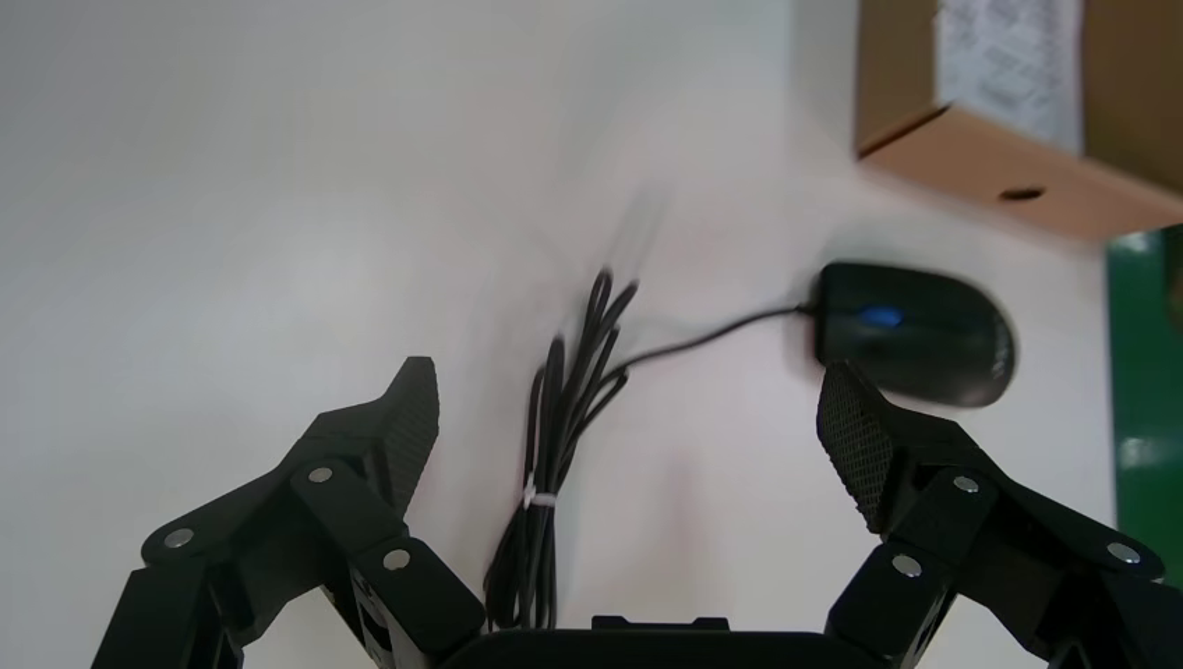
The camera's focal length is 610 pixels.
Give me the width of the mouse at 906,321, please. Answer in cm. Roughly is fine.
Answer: 5 cm.
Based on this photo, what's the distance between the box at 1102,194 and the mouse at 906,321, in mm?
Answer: 139 mm.
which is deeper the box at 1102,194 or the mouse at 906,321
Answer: The box.
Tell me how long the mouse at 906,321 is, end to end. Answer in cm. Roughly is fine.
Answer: 8 cm.
